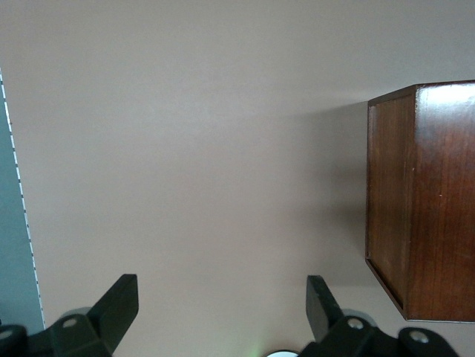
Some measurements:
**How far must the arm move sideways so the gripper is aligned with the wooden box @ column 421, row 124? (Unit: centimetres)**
25.3 centimetres right, roughly.

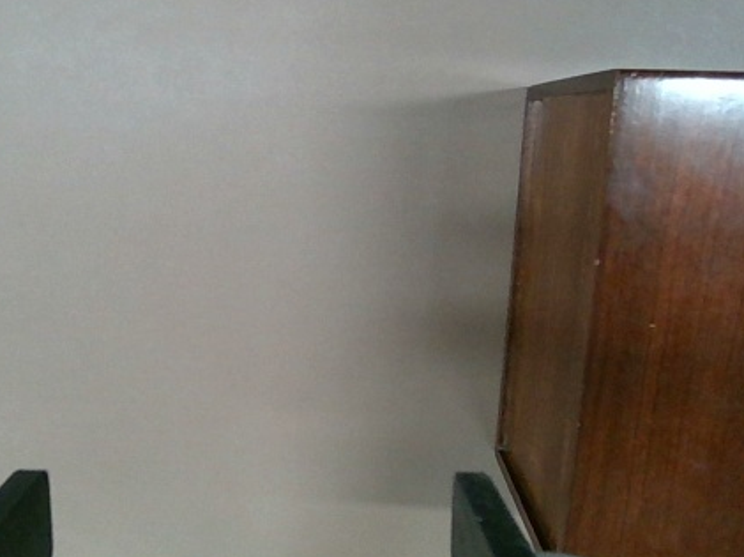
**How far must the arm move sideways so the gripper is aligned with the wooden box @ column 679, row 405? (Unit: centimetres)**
24.8 centimetres right, roughly.

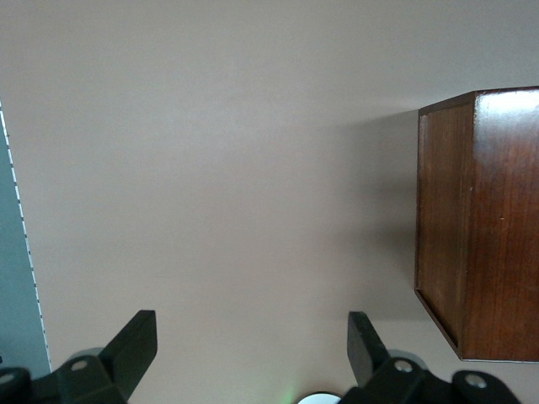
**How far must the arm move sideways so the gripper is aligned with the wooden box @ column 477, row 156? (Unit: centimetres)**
25.2 centimetres right, roughly.

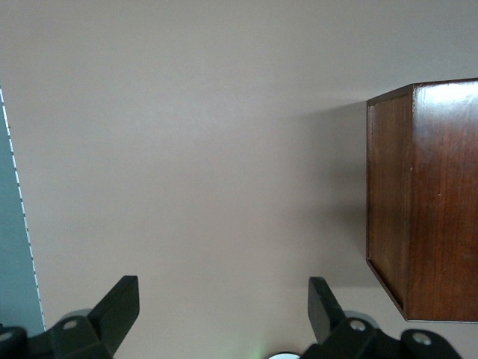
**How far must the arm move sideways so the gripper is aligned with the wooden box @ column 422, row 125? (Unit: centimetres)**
25.2 centimetres right, roughly.

